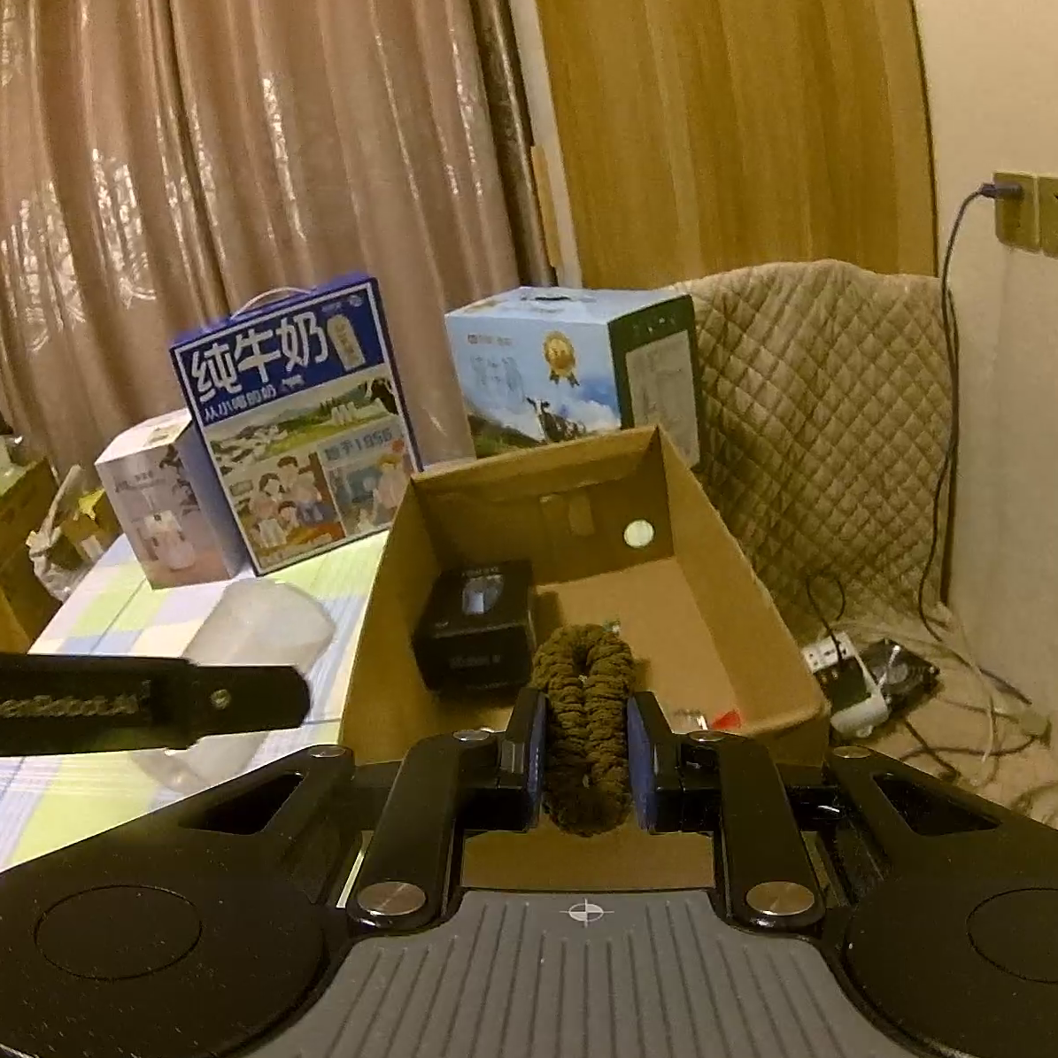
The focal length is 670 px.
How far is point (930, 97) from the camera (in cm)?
64.2
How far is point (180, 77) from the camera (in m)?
1.11
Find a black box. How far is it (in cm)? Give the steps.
Position in the image: (475, 637)
Opposite edges: (416, 628), (532, 623)
Apparent size = sqrt((532 - 416)^2 + (628 - 623)^2) = 116 px
Actual size ≈ 8.2 cm
Distance from the camera = focal length * actual size / apparent size = 670 * 8.2 / 116 = 47.4 cm
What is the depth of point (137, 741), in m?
0.11
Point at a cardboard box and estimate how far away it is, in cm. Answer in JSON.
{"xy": [155, 469], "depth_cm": 61.9}
